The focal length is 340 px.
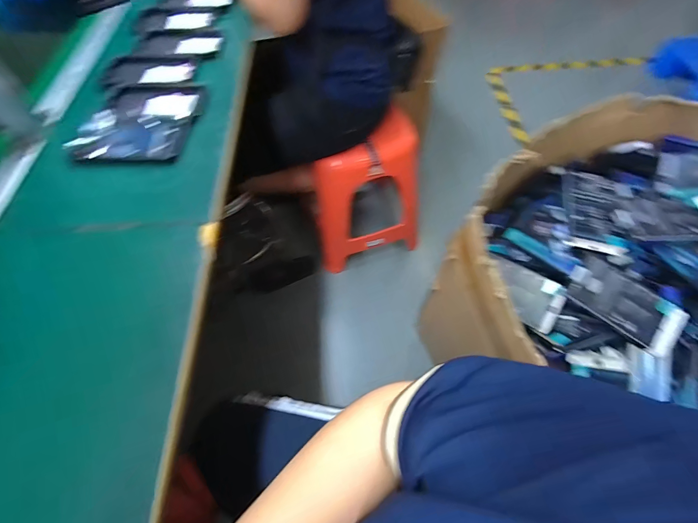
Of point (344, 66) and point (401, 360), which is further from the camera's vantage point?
point (401, 360)

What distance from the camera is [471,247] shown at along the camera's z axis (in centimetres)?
52.0

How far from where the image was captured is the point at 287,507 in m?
0.24

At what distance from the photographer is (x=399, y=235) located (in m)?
1.19

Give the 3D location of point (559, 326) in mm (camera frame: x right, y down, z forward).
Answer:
(384, 118, 611)

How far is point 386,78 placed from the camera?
2.374 ft

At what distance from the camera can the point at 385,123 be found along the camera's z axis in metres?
0.87

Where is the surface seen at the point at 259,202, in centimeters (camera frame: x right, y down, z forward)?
(-31.4, -20.7, 117.1)

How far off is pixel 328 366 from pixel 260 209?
0.58 m

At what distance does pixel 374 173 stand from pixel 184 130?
506 mm

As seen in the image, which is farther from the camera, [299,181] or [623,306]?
[299,181]

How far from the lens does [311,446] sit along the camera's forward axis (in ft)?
0.92

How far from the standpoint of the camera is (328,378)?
104.7cm

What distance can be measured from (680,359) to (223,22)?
1.06 m

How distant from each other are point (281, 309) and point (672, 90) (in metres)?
2.17

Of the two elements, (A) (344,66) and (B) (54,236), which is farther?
(A) (344,66)

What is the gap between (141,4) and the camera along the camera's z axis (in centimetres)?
73.4

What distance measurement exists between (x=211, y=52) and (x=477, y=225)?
58.1 centimetres

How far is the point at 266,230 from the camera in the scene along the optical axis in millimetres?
1152

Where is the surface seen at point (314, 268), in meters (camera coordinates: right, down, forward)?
(-0.122, 0.025, 1.197)

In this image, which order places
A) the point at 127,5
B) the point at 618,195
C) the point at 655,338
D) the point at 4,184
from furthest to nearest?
the point at 127,5 → the point at 618,195 → the point at 655,338 → the point at 4,184

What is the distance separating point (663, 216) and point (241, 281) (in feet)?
3.35

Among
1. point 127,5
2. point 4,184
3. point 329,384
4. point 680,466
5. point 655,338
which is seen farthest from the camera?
point 329,384
